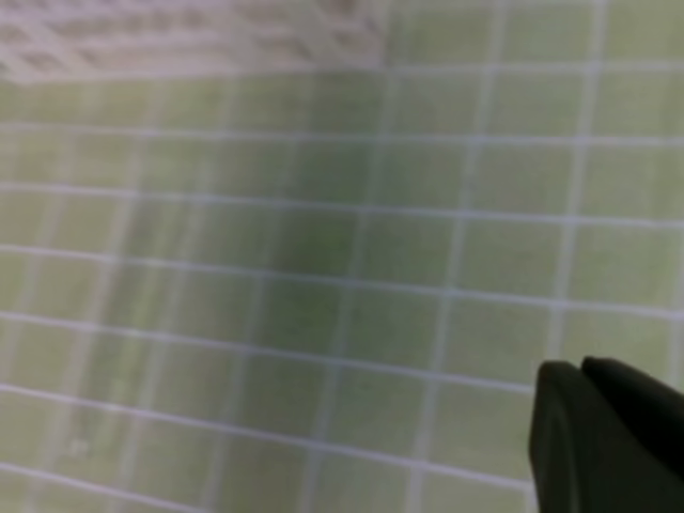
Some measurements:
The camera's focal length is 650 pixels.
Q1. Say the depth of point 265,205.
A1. Around 13.7 in

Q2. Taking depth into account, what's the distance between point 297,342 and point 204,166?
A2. Around 4.6 in

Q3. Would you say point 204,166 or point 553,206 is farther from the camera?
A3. Point 204,166

